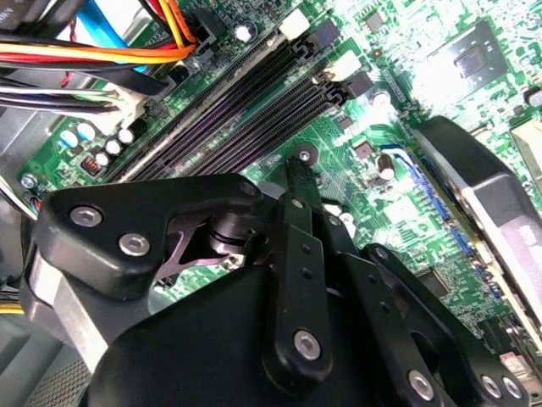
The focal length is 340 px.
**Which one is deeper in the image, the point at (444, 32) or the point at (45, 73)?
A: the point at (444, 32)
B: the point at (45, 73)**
B

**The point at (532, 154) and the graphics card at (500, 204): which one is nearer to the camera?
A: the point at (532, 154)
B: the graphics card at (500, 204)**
B

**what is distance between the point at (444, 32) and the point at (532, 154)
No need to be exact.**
6 cm

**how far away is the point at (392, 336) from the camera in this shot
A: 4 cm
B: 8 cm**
B

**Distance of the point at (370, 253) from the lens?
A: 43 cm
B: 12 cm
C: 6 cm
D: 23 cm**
B

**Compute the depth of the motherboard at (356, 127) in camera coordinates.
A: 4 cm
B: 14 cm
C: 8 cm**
B

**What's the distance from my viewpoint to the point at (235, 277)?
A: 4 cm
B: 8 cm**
B

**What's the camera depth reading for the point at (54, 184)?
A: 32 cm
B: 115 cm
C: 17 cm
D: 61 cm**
C

